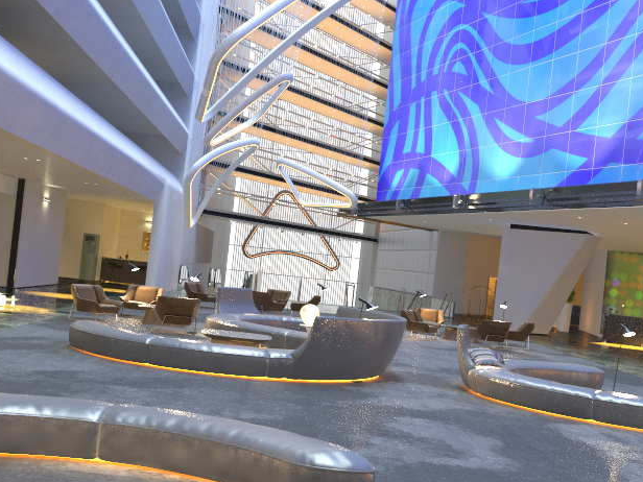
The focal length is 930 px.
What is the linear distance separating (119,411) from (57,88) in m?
13.3

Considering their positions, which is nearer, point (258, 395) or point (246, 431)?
point (246, 431)

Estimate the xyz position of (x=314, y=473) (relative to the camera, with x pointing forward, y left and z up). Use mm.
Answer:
(6239, 46, -1572)

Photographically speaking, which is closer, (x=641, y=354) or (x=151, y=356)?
(x=151, y=356)

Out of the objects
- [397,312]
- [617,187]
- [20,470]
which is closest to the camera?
[20,470]

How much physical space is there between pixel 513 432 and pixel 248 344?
18.5 feet

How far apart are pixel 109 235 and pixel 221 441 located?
123 ft

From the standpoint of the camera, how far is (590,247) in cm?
3541

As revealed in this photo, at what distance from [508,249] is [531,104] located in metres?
6.41

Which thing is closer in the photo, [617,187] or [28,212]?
[617,187]

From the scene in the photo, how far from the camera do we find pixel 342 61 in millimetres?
57450

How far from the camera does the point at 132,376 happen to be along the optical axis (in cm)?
1203

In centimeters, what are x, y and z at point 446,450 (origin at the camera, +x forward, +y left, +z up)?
(929, -125, -210)

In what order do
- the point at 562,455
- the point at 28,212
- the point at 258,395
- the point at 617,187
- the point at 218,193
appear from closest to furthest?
the point at 562,455
the point at 258,395
the point at 617,187
the point at 28,212
the point at 218,193

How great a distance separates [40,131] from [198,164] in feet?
57.0

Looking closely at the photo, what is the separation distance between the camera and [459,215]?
118 ft

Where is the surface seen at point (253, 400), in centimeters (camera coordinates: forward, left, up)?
(1114, 83, -193)

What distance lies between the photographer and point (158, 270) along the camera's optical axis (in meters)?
34.4

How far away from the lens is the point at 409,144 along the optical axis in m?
41.2

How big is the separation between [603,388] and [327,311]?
1911 cm

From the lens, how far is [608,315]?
117 ft

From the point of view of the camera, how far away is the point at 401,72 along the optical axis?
43.0 metres

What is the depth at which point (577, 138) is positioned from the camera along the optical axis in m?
29.3
